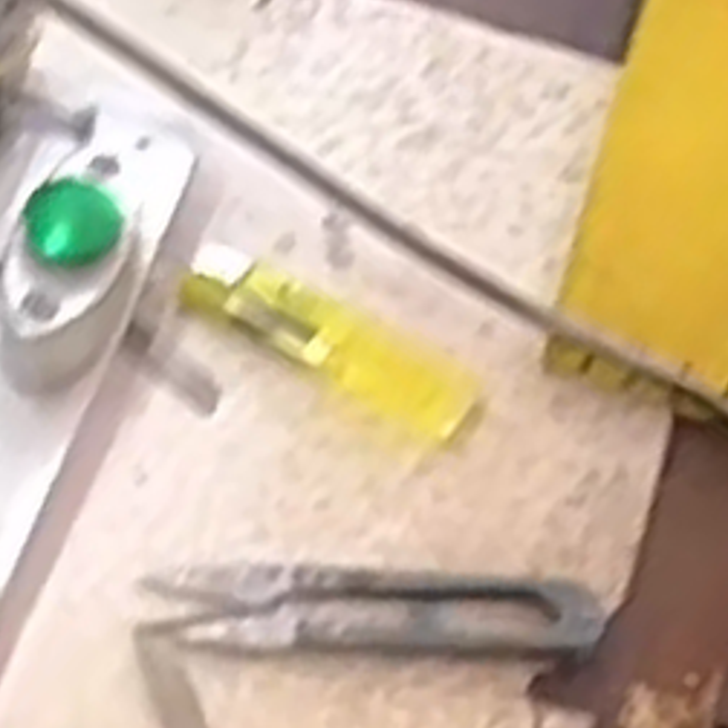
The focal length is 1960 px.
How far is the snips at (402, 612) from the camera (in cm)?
45.0
